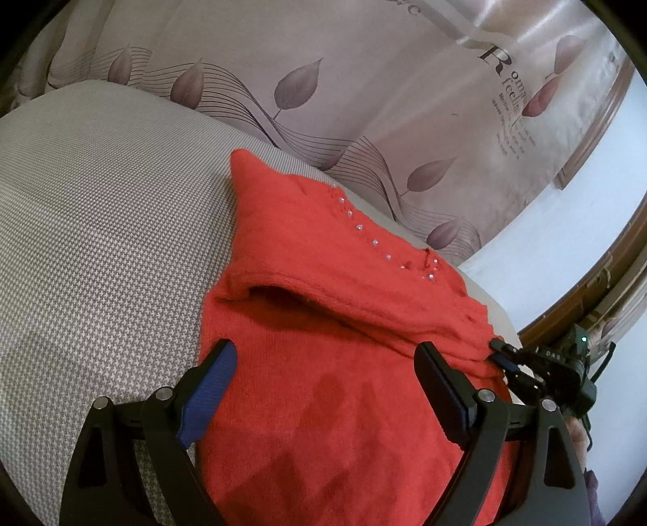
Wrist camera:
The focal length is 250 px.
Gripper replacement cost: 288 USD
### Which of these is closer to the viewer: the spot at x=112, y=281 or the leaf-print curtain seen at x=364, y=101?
spot at x=112, y=281

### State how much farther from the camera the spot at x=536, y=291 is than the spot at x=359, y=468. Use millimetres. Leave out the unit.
453

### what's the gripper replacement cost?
The gripper replacement cost is 288 USD.

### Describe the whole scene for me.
A red knit garment with small shiny studs is draped over a light grey textured upholstered surface. Black gripper jaws come in from the bottom edge, and another black device is on the right with part of a hand near it. Behind it all is a pale fabric printed with leaves and wavy lines.

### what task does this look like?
Handling or folding a garment

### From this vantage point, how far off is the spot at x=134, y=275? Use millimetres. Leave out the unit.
107

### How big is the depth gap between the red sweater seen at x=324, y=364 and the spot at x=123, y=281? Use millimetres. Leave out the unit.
47

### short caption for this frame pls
Grippers at a red garment on upholstery

